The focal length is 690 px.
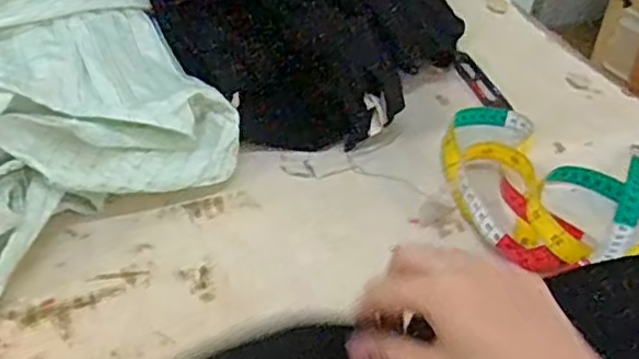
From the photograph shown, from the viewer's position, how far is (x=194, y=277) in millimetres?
480

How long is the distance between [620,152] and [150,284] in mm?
416

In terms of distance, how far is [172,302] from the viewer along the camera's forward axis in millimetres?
466

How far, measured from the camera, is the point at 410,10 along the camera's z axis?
26.80 inches

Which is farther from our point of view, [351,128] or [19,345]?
[351,128]

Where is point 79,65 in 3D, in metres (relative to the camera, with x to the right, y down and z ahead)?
(-0.164, -0.078, 0.478)

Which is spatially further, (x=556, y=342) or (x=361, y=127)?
(x=361, y=127)

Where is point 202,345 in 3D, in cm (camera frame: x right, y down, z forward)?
(-7.3, 10.4, 44.0)

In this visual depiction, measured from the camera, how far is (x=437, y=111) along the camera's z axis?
2.157ft

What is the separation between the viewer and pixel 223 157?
1.737 ft

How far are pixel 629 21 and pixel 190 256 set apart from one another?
1435 mm

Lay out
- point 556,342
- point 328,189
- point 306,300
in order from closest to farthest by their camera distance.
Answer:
1. point 556,342
2. point 306,300
3. point 328,189

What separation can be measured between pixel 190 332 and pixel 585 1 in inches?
62.50

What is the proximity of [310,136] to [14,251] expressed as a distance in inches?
9.95

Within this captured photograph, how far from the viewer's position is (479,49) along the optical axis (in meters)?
0.723

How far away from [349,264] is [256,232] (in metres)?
0.075

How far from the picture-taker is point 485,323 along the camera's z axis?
308 mm

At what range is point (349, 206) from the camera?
550 mm

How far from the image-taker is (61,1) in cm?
48.1

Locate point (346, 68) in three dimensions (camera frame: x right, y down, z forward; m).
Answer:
(0.022, -0.093, 0.578)

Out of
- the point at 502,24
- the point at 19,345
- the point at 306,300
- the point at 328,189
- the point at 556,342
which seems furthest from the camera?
the point at 502,24

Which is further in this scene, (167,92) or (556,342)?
(167,92)

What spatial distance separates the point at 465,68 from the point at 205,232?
33.2 cm
